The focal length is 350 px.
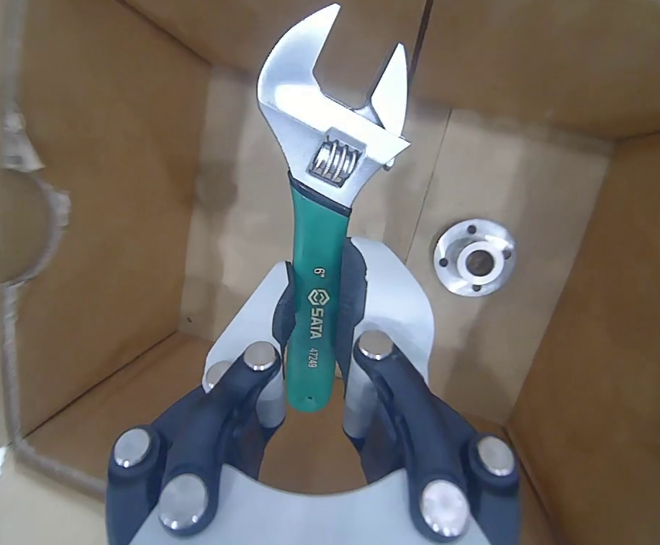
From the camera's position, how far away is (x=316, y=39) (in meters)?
0.098

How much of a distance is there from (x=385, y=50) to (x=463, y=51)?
36 millimetres

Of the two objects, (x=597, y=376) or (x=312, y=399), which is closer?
(x=312, y=399)

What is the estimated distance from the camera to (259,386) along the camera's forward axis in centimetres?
8.2

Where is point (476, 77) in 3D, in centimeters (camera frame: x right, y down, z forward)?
(7.3, -9.8, 16.9)

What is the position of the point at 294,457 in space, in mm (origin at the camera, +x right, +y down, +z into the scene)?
(-23, 115, 214)

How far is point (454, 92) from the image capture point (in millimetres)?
198

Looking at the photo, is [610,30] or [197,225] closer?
[610,30]

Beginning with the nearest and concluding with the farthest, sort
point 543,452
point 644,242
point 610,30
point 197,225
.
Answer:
point 610,30 → point 644,242 → point 543,452 → point 197,225

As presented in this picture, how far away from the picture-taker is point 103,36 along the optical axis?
152 mm

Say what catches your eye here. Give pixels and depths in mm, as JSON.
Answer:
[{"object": "box", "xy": [111, 139], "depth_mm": 176}, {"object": "round metal flange", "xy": [476, 258], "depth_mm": 235}, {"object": "wrench", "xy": [319, 203], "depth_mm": 113}]

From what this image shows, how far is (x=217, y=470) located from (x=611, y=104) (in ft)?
0.717

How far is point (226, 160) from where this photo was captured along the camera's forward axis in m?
0.263

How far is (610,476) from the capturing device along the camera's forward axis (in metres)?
0.163

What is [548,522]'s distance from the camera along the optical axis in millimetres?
198

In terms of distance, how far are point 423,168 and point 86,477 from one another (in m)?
0.266

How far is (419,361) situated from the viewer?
9.3cm

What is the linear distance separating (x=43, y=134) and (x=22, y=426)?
143 millimetres
